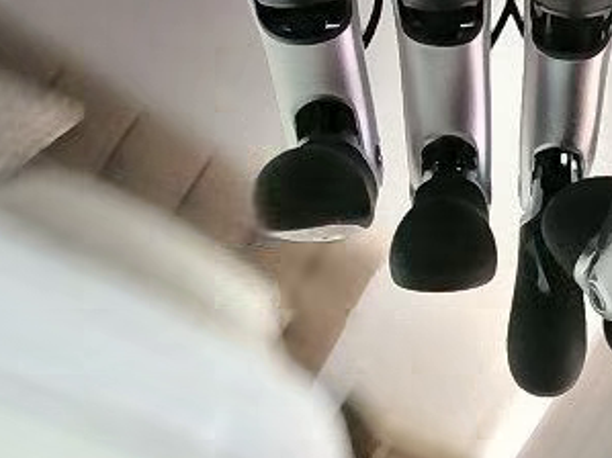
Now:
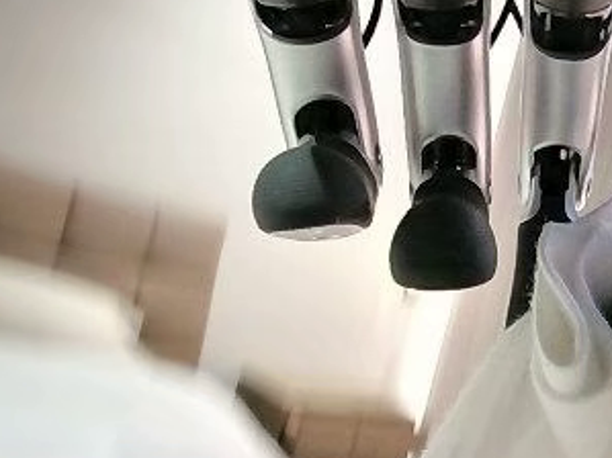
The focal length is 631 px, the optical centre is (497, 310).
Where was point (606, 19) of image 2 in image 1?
on the gripper
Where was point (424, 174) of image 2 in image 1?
on the gripper
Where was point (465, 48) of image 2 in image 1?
on the gripper
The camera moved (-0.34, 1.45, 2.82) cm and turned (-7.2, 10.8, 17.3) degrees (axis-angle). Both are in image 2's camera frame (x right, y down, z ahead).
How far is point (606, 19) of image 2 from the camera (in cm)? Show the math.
Match in image 1: it moves with the camera, so can't triangulate
Depth by eye ~ 11.5 cm
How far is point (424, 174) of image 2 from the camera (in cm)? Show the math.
Match in image 1: it moves with the camera, so can't triangulate
Depth by eye ~ 13.8 cm
